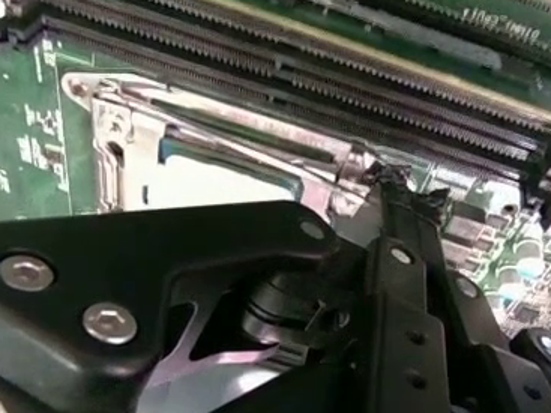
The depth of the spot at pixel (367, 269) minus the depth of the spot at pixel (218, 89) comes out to -4.9 cm.
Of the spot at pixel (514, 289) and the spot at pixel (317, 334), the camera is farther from the spot at pixel (514, 289).
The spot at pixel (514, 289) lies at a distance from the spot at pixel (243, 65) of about 10.3 cm.
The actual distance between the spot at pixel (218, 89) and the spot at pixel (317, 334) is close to 7.9 cm.
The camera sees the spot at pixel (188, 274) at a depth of 9.0 cm.
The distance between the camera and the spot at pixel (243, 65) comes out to 15.7 cm.
